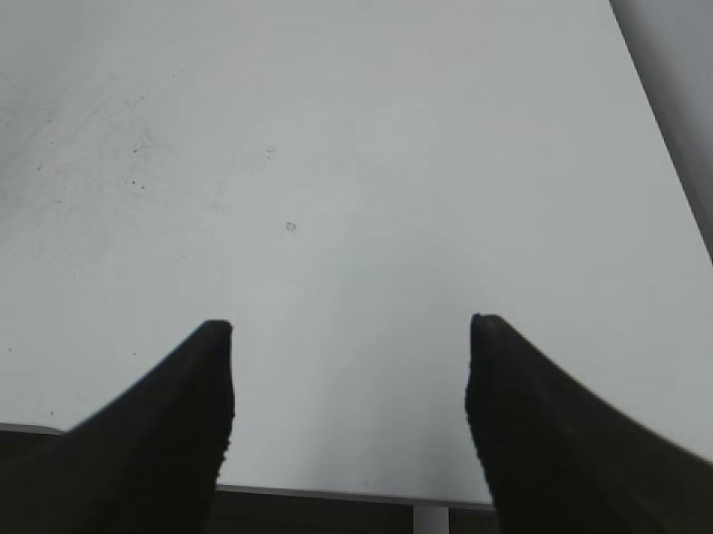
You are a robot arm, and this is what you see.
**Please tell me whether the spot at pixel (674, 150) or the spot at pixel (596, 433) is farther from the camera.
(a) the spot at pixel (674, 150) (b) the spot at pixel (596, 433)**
a

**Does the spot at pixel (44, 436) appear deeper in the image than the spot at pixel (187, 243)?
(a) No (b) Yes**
a

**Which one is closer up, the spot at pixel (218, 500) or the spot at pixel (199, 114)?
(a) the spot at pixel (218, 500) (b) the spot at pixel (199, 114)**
a

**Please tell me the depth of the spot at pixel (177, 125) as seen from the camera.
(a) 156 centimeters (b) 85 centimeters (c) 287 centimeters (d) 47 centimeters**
d

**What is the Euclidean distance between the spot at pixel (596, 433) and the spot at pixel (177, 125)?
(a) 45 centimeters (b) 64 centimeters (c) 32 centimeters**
a

